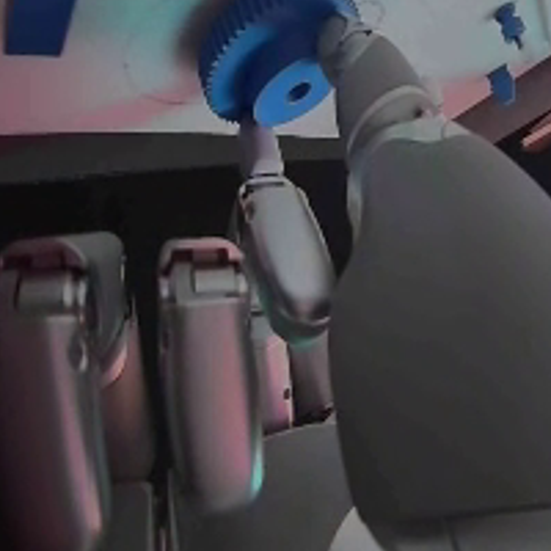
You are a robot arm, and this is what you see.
### Check which of the surface at (191,133) and the blue gear at (279,45) is farther from the camera.
the surface at (191,133)

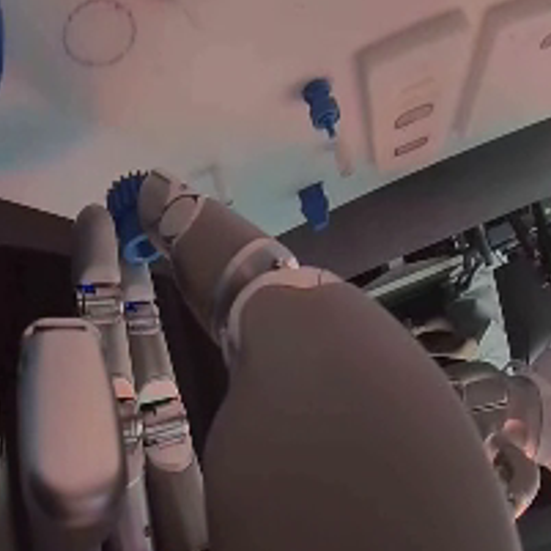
### Check which of the surface at (58,179) and the surface at (354,185) is farther from the camera.
the surface at (354,185)

